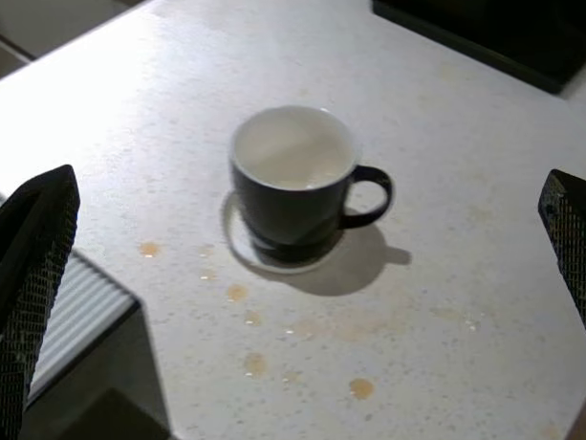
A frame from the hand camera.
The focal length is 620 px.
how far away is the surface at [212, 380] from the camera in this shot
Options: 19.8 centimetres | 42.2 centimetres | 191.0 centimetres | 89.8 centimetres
42.2 centimetres
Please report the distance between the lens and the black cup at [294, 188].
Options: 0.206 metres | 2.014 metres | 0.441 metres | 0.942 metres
0.441 metres
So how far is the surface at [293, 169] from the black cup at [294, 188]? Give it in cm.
1.5 centimetres
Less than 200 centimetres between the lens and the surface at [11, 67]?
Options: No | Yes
Yes
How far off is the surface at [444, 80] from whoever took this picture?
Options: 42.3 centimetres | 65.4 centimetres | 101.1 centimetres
65.4 centimetres
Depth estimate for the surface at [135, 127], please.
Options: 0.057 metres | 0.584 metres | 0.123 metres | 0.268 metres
0.584 metres
